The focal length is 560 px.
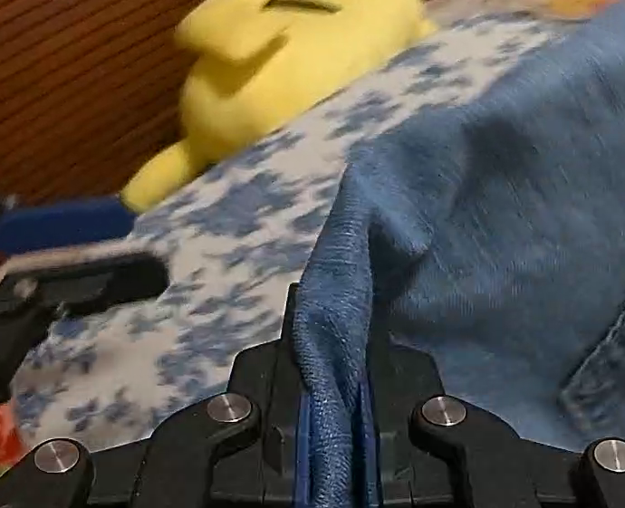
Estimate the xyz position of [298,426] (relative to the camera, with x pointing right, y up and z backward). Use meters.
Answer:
(-0.002, -0.026, -0.081)

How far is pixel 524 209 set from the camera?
108 mm

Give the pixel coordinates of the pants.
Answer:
(599, 189)

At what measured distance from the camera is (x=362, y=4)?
0.675 meters

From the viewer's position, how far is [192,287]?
0.966 ft

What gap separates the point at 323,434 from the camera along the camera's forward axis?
0.085 meters

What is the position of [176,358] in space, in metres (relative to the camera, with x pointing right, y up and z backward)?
(-0.066, -0.052, -0.264)

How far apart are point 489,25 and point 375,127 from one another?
0.164 metres

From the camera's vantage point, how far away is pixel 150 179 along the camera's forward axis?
0.680 metres

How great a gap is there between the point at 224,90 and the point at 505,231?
1.761ft

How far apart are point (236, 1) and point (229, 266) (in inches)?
17.96

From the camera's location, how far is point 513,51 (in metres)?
0.388

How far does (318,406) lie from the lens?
0.284ft

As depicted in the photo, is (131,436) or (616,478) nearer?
(616,478)

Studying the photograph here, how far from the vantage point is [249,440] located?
0.261 ft

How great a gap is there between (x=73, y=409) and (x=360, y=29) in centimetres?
57.1

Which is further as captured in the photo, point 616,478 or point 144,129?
point 144,129

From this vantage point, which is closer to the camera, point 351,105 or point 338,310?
point 338,310
